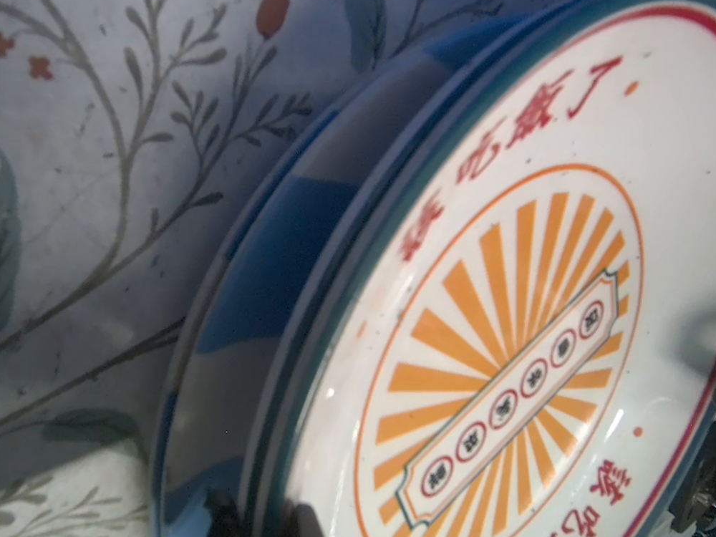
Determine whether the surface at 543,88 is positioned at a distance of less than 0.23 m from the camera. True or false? True
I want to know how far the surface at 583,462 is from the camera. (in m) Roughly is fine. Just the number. 0.20
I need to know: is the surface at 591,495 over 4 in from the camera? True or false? True
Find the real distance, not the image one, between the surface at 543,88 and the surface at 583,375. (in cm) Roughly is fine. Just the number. 11
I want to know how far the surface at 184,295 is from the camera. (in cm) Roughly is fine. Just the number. 10
